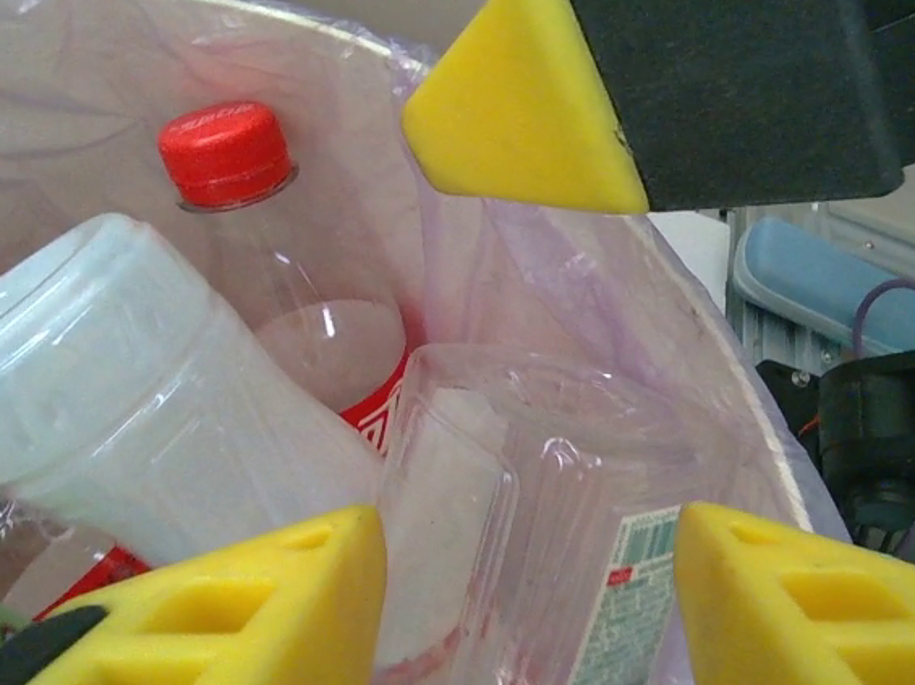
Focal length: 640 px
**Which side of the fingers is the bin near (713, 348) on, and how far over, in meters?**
0.040 meters to the right

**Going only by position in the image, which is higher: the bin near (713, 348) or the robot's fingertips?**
the bin near (713, 348)

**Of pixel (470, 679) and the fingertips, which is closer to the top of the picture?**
the fingertips

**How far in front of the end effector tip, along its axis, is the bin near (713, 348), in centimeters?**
5.2 centimeters

